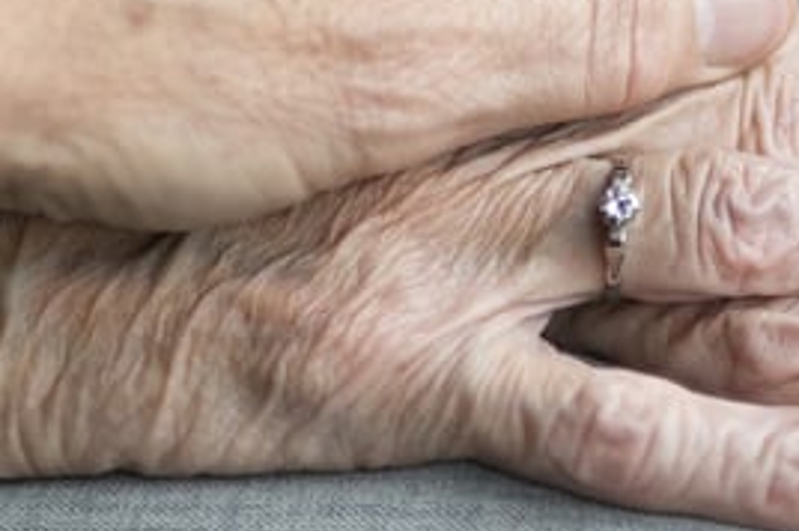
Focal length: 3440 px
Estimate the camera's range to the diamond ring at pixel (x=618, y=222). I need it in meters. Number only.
0.475
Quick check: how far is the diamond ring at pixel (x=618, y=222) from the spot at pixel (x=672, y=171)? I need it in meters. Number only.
0.011
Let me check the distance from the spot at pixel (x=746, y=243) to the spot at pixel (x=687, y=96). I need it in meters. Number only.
0.034
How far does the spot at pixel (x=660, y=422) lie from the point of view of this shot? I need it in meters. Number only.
0.454
